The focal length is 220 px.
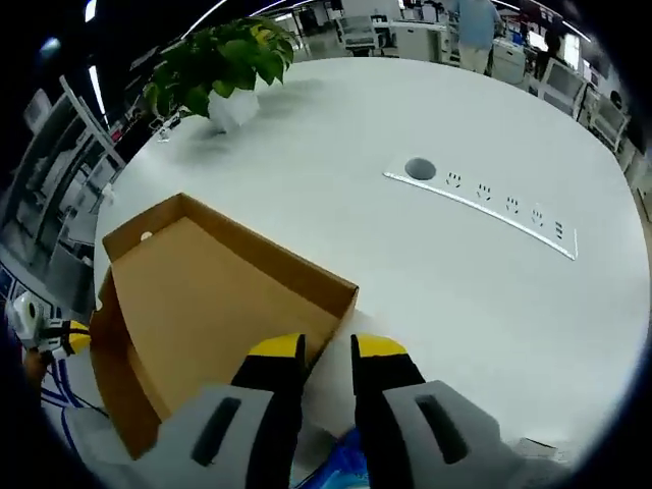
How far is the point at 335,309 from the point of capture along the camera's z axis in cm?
16.7

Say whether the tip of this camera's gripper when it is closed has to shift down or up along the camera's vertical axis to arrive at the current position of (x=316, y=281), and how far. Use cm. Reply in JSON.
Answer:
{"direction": "up", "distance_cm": 2.4}

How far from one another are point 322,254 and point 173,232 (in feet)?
0.712

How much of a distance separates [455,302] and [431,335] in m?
0.038

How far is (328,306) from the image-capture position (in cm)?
17.0

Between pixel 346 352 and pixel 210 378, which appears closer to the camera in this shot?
pixel 210 378

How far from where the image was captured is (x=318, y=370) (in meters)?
0.163

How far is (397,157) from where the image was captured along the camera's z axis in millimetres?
261

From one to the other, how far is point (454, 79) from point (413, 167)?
418 mm

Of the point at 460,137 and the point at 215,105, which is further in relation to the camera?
the point at 215,105

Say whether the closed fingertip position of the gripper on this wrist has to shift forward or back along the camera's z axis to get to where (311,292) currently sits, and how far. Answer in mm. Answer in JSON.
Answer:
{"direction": "forward", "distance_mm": 48}

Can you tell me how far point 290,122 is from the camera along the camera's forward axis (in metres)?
0.380

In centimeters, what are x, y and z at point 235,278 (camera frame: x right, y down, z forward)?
(-9.1, 3.8, 19.8)

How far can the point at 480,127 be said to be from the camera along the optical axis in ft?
0.852

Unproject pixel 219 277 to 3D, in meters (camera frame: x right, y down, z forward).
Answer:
(-0.110, 0.037, 0.198)

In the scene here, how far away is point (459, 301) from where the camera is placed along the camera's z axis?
0.160 meters

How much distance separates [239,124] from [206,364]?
0.511 meters

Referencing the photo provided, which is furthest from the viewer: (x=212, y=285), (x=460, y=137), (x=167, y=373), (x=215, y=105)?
(x=215, y=105)

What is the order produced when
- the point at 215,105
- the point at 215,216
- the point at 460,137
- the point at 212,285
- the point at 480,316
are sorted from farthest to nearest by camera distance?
the point at 215,105, the point at 460,137, the point at 215,216, the point at 212,285, the point at 480,316

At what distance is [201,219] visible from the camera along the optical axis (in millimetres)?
250

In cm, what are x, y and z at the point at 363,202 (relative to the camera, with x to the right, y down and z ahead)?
(4.1, -4.4, 23.8)

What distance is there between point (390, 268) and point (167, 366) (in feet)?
0.711

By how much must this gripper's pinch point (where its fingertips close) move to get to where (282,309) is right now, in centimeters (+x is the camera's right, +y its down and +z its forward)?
(-4.9, 0.3, 4.8)

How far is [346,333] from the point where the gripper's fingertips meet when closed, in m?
0.053

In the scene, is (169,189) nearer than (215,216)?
No

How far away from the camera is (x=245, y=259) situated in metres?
0.217

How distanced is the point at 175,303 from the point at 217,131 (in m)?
0.503
